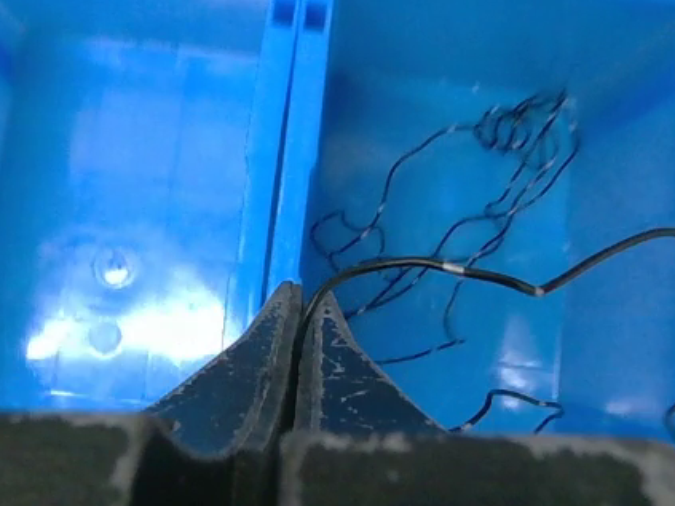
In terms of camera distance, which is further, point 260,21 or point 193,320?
point 193,320

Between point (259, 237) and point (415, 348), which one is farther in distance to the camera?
point (415, 348)

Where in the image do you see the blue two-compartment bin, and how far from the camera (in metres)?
[292, 23], 0.230 metres

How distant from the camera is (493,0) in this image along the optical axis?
255mm

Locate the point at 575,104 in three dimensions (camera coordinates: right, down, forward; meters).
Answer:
(0.116, -0.072, 0.332)

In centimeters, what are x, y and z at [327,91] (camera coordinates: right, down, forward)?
(-0.5, -8.0, 33.7)

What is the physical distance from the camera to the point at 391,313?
33.1cm

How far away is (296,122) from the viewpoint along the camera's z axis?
0.743 feet

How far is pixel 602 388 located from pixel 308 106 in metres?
0.171

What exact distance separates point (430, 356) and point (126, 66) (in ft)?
0.669

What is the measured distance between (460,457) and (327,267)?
0.976ft

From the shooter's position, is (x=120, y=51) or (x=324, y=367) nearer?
(x=324, y=367)

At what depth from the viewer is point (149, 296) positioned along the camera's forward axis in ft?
1.066

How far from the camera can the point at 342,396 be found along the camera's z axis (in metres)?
0.087

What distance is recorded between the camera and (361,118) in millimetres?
337

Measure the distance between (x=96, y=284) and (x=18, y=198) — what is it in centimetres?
5.6

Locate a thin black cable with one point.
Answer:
(600,254)

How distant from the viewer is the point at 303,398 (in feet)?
0.289

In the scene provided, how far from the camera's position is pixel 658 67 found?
0.867 feet
